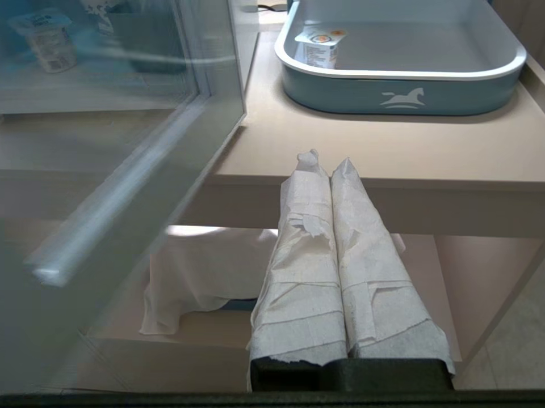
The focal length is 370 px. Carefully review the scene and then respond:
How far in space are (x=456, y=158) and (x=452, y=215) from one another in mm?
66

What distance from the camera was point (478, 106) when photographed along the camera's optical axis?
457 mm

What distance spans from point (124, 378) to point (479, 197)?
3.200ft

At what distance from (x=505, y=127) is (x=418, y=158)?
0.135m

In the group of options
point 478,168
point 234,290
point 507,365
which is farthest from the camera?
point 507,365

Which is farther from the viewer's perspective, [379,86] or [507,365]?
[507,365]

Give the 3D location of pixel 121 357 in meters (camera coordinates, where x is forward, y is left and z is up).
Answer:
(0.895, 0.357, -0.366)

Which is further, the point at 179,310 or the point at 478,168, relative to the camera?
the point at 179,310

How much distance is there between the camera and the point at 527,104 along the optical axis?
0.471m

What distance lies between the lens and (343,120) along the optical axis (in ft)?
1.571

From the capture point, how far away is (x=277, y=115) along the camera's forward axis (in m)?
0.496

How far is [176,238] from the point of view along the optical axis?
0.700 metres

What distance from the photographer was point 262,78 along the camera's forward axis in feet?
1.859

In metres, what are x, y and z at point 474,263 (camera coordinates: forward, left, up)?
(0.669, -0.381, -0.113)

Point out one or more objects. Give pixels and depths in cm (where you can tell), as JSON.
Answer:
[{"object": "orange-marked lid", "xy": [320, 48], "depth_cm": 50.7}, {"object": "cup", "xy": [45, 42]}, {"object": "blue-and-white tray", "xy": [402, 96], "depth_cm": 45.8}]

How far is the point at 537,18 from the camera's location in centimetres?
84.7

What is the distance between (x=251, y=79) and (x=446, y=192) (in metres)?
0.333

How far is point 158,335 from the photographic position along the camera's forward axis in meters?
0.818
